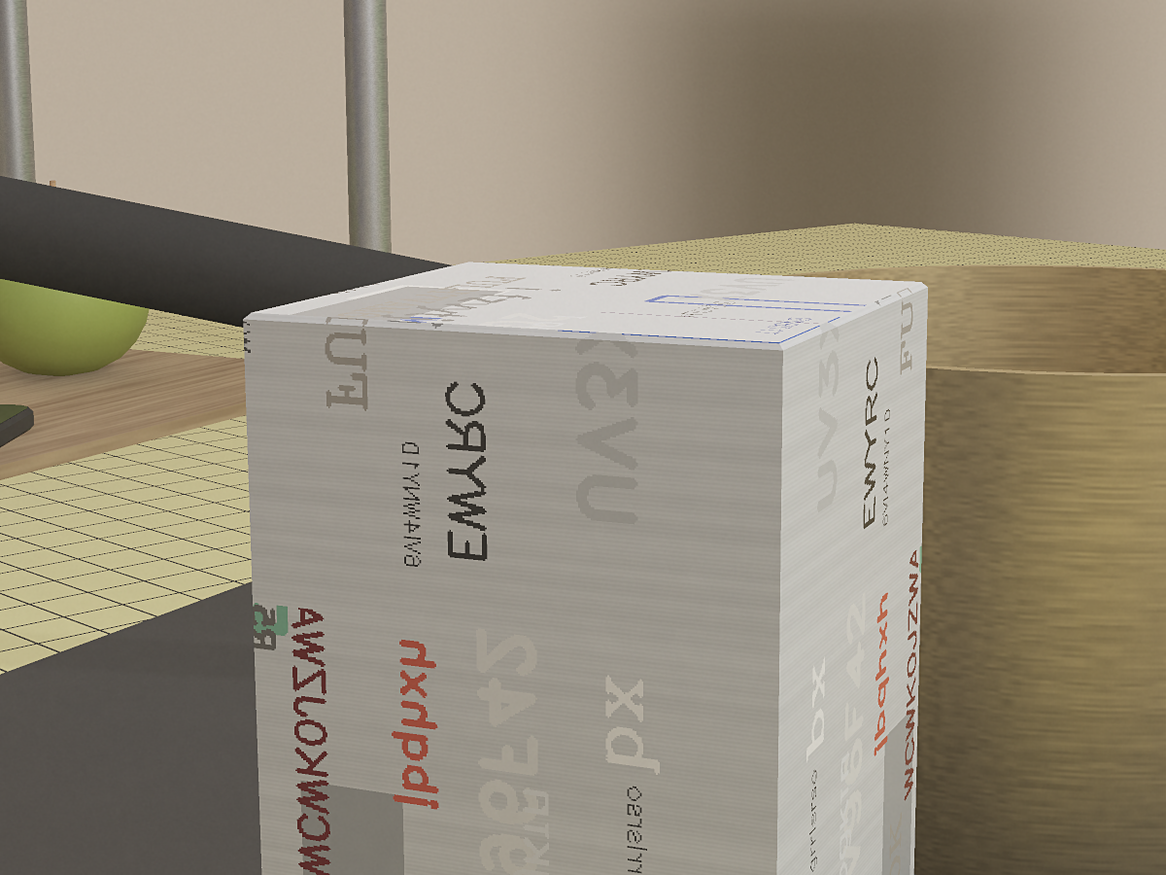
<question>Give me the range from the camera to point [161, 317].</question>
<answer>Roughly 117 centimeters from the viewpoint.</answer>
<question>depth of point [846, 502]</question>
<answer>Somewhere near 29 centimeters.</answer>
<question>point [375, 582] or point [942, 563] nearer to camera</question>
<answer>It's point [375, 582].</answer>
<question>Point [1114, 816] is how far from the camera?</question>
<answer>Looks like 40 centimeters.</answer>
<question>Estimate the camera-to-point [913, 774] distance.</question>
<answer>Roughly 33 centimeters from the viewpoint.</answer>
